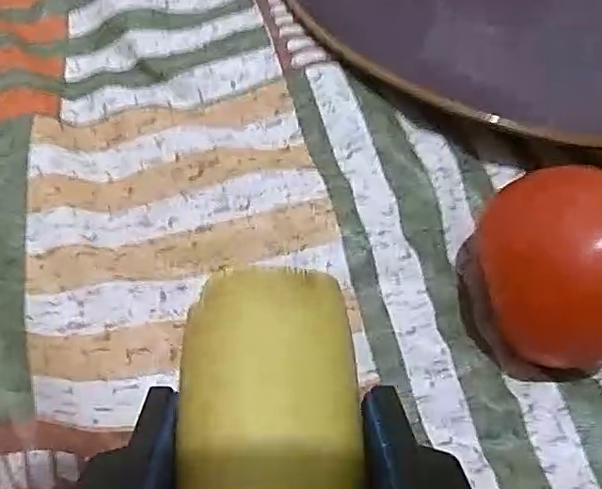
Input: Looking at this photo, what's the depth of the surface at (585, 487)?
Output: The depth is 11.6 cm.
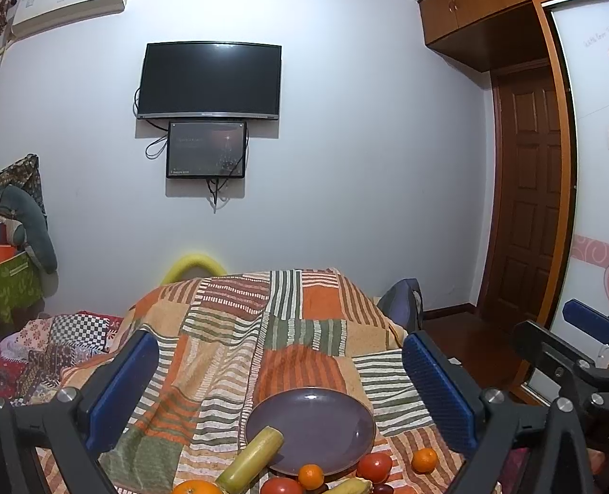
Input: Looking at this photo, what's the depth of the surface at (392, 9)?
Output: The depth is 147.6 cm.
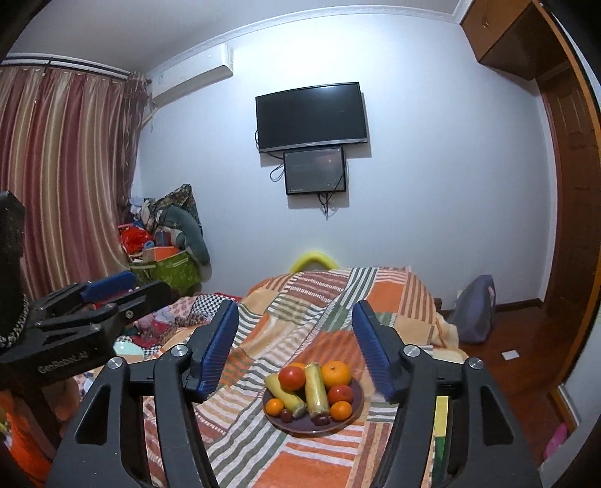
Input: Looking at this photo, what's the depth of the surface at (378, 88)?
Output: The depth is 122.1 cm.
